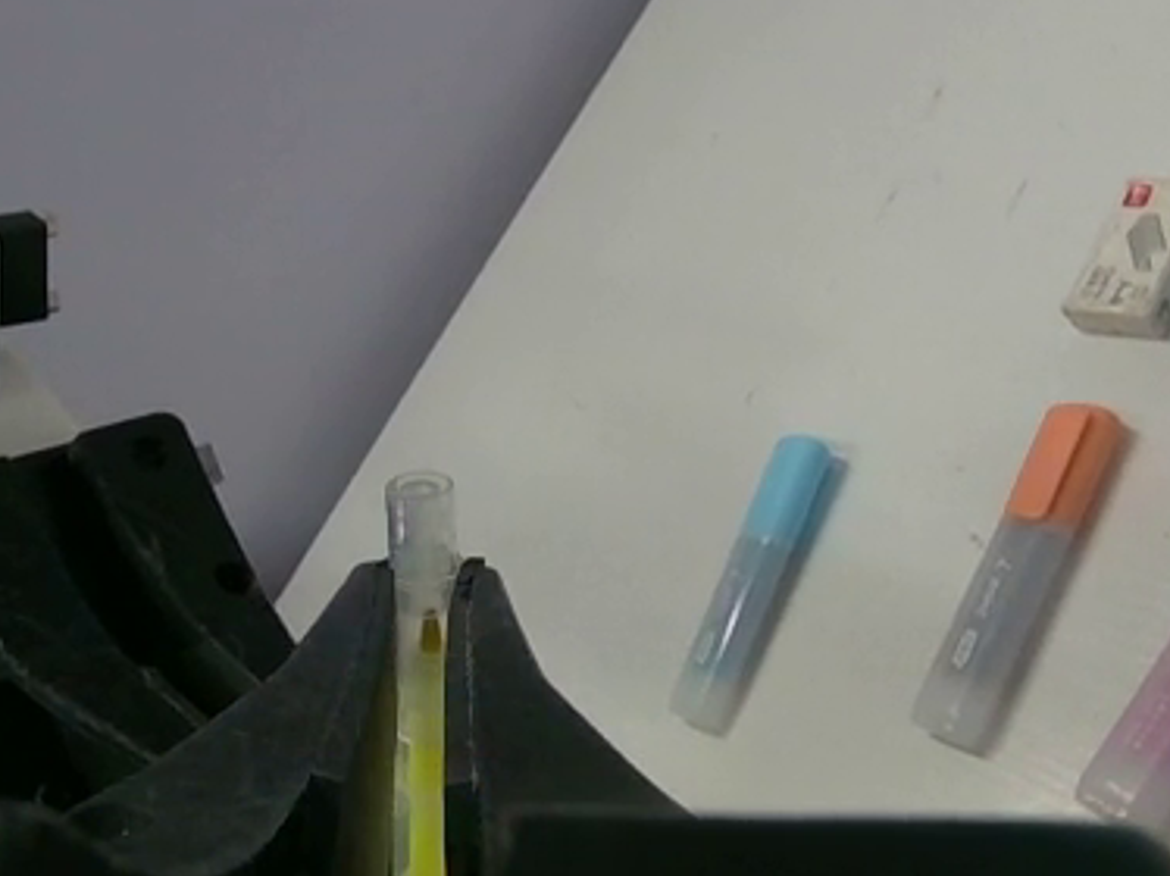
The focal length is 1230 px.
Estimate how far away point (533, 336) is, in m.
0.702
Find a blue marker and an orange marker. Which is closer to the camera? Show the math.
Blue marker: pixel (714, 677), depth ≈ 45.2 cm
Orange marker: pixel (1077, 448), depth ≈ 38.4 cm
Depths: 38.4 < 45.2
Closer: orange marker
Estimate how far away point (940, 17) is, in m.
0.572
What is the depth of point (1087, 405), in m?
0.389
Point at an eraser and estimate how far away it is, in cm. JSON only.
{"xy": [1140, 276], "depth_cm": 39.8}
